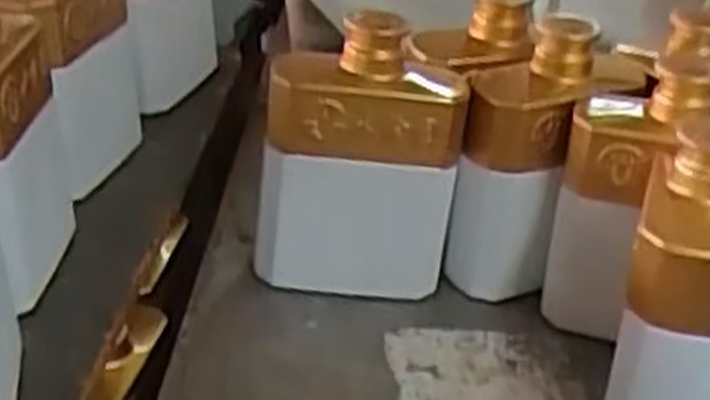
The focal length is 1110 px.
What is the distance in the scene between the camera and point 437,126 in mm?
642

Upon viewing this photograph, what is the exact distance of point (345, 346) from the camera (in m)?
0.64

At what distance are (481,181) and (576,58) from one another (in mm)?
89

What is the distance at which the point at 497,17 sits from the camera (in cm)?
68.3

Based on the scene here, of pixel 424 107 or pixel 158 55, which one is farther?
pixel 158 55

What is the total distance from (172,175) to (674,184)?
413 mm

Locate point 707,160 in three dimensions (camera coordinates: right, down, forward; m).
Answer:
(0.161, -0.018, 0.515)

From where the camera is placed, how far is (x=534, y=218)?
26.14 inches

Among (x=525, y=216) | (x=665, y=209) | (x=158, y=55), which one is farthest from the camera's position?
(x=158, y=55)

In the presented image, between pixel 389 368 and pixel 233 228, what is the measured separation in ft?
0.58

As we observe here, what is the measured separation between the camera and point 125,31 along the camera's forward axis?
822 mm

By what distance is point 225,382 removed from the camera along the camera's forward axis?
2.007ft

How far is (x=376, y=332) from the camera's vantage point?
2.145 feet

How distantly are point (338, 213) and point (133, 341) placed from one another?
145 millimetres

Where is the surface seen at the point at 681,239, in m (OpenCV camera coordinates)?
(0.149, 0.018, 0.511)

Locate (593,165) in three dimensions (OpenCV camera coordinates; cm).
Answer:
(12.9, -1.9, 60.4)

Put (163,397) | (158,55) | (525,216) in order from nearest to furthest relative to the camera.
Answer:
(163,397), (525,216), (158,55)

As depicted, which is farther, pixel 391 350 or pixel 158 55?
pixel 158 55

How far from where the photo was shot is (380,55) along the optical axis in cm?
64.1

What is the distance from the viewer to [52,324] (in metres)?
0.60

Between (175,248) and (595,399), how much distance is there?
13.23 inches

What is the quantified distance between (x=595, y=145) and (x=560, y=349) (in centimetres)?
11.8

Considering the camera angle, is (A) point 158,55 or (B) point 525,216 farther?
(A) point 158,55
